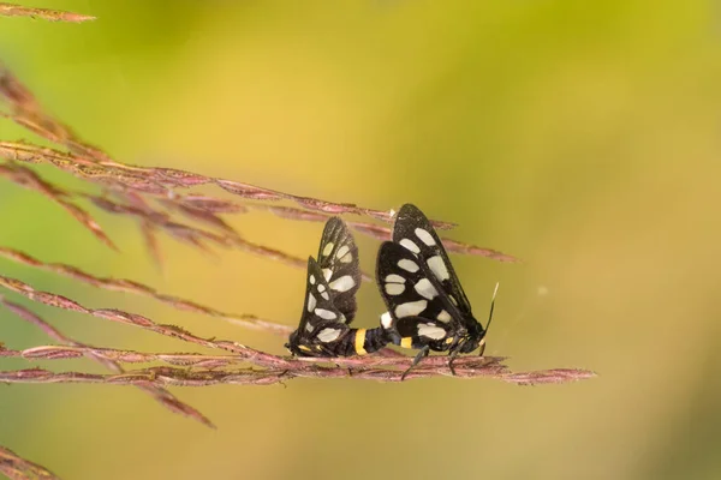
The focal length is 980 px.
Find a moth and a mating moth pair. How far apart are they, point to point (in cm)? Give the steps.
Moth: pixel (424, 292), depth ≈ 12.0 cm
Mating moth pair: pixel (401, 293), depth ≈ 12.1 cm
Offset across the image ≈ 0.3 cm
Depth offset = 12.1 - 12.0 = 0.1 cm
Total distance = √(offset across the image² + depth offset²) = √(0.3² + 0.1²) = 0.3 cm
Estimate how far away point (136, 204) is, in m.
0.129
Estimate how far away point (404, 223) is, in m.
0.119
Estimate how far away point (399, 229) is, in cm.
11.9
